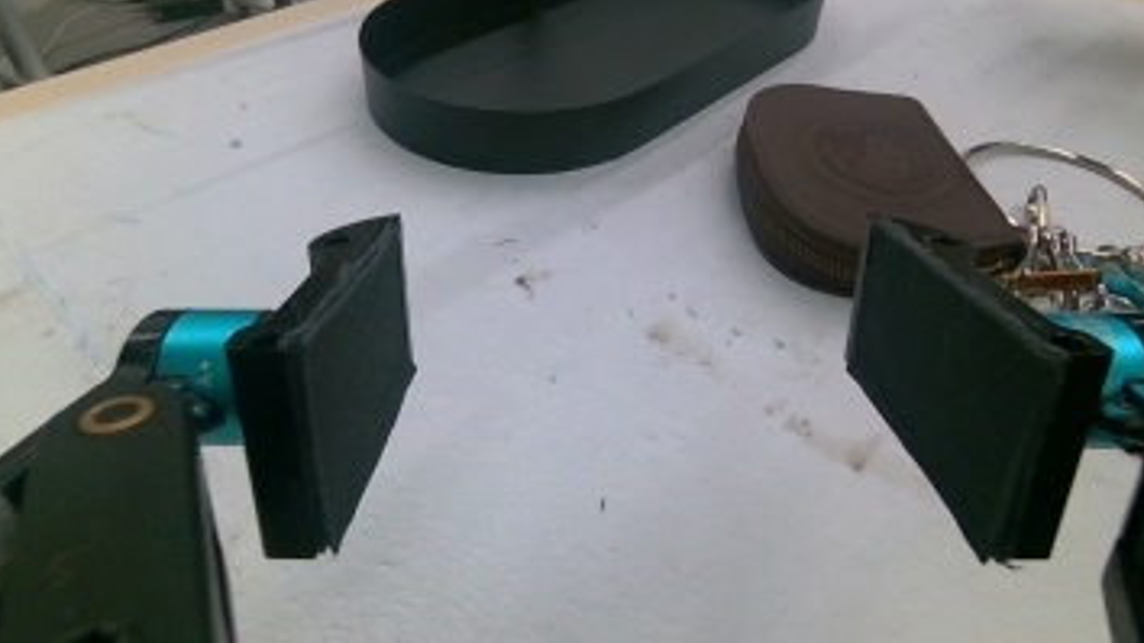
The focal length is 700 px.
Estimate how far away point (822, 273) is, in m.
0.239
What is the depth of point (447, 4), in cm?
38.9
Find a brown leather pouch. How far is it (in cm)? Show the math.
Pixel: (848, 156)
Edge pixels: (745, 204), (960, 158)
Apparent size = √((960 - 745)² + (204 - 158)²) = 220 px
True size ≈ 8.6 cm
Depth = focal length · true size / apparent size = 700 · 8.6 / 220 = 27.4 cm
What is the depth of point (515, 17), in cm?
41.7
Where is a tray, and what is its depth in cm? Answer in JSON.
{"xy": [541, 59], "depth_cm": 37.7}
